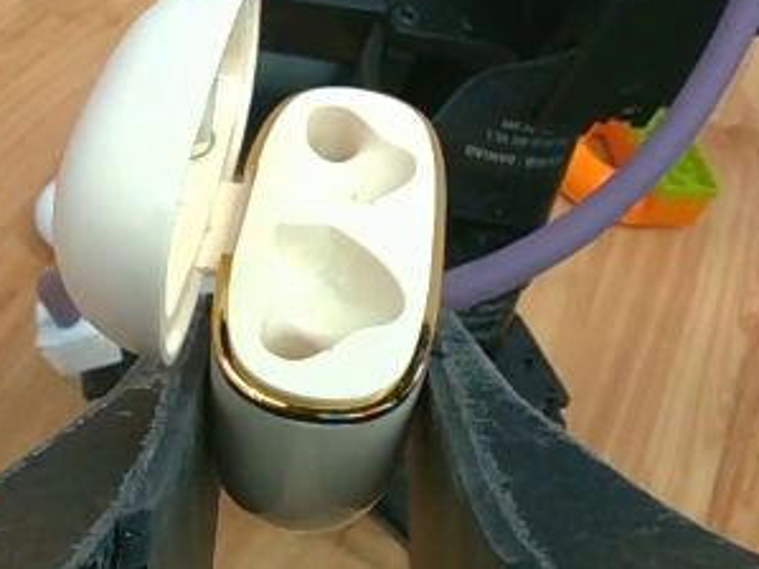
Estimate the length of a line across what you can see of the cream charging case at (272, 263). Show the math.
Physical span ≈ 4.2 cm
Opposite edges: (85, 111), (420, 383)
Apparent span = sqrt((420 - 85)^2 + (383 - 111)^2) = 432 px
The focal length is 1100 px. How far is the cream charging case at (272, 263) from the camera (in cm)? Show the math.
Distance = focal length * physical span / apparent span = 1100 * 4.2 / 432 = 10.7 cm
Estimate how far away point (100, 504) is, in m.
0.08
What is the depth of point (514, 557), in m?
0.07
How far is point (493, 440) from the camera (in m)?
0.10
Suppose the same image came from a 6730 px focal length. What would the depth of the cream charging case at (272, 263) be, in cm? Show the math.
Distance = focal length * physical span / apparent span = 6730 * 4.2 / 432 = 65.4 cm
